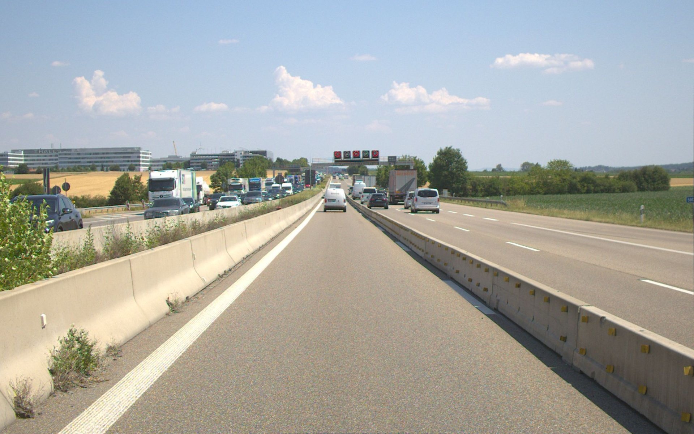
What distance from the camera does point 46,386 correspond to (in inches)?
358

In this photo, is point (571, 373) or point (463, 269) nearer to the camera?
point (571, 373)

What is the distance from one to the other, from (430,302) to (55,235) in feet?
26.8

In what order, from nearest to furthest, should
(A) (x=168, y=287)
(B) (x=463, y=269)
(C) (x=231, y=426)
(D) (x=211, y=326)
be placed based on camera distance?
1. (C) (x=231, y=426)
2. (D) (x=211, y=326)
3. (A) (x=168, y=287)
4. (B) (x=463, y=269)

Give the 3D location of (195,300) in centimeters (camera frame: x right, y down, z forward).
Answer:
(-209, 122, 1733)

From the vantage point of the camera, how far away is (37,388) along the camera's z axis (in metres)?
8.49

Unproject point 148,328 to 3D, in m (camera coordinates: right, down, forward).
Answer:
(-2.12, 1.24, 13.40)

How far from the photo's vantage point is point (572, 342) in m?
11.2

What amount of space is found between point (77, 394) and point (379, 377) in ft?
8.37

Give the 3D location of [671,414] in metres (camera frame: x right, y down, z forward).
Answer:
(2.09, 1.28, 7.93)

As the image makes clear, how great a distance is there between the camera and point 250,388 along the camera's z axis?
980cm

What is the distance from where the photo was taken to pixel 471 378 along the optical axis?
10.5m

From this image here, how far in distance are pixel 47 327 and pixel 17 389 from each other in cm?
104

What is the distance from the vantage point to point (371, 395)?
9.66 meters

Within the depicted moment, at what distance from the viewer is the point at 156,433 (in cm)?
800

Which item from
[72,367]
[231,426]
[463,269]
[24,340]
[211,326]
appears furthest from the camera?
[463,269]

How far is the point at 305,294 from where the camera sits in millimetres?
19047

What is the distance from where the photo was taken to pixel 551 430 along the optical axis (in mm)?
8154

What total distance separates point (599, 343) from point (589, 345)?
475 mm

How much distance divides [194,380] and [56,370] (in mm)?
1227

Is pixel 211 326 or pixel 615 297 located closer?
pixel 211 326

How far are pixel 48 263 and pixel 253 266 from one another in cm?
1627

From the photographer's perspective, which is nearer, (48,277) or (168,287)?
(48,277)
